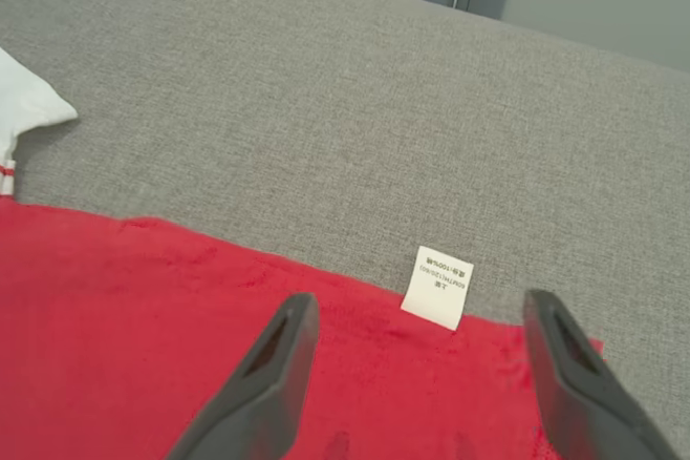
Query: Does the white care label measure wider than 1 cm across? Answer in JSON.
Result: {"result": true}
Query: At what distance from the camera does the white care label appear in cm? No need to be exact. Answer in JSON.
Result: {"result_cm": 22}
